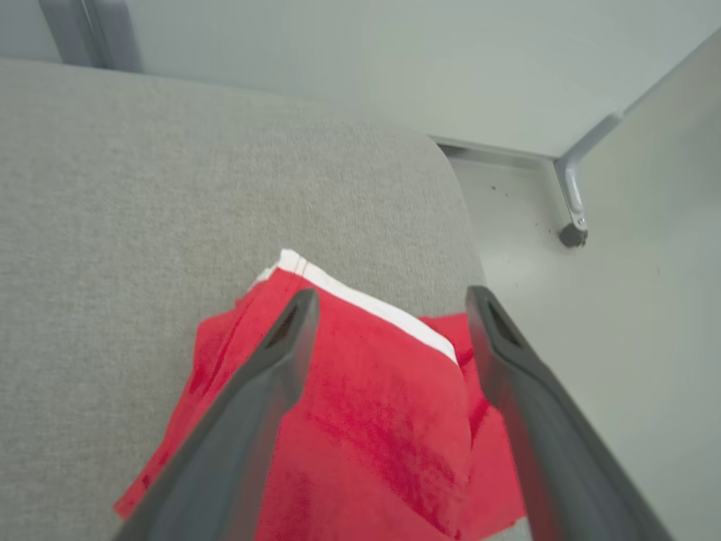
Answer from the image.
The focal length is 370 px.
Tell me the distance between the camera and the metal frame leg located at (574, 225). Answer in m. Leave out the unit.
1.01
Distance from camera to the garment located at (378, 428): does it exceed 0.38 metres?
Nope
Along the viewing direction, how far away is the spot at pixel (710, 174) in m? Leave out the unit.
1.38
is the camera less than 3 metres away from the spot at pixel (620, 143)
Yep
Depth estimate for the spot at pixel (137, 326), please. Answer in m. Leave out the unit.
0.23
In terms of distance to the camera, which is greater: the spot at pixel (355, 293) or the spot at pixel (610, 158)?
spot at pixel (610, 158)
Roughly how far is the garment located at (378, 428) from the metal frame leg located at (574, 225) in the actual scene in m? Leave out the unit.
1.03
How far is the spot at pixel (671, 118) from me, looking through this camera in m? Leave out the unit.
1.47
